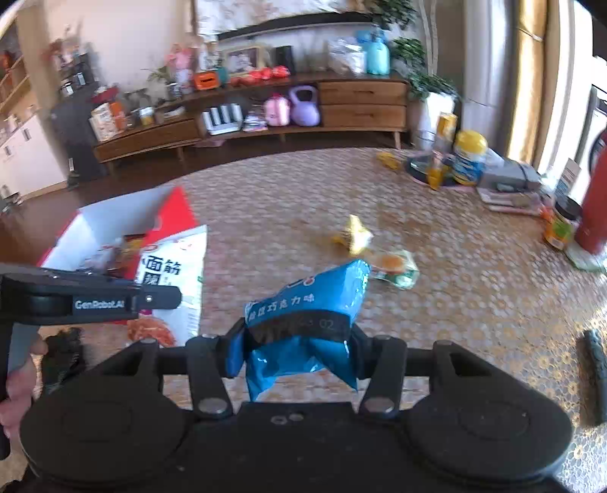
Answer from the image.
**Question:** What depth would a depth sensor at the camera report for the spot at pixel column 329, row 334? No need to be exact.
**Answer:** I'd estimate 11 centimeters.

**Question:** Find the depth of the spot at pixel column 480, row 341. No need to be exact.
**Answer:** Somewhere near 29 centimeters.

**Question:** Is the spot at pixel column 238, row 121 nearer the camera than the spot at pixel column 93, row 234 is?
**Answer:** no

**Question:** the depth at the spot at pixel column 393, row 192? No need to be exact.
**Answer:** Estimated at 51 centimeters.

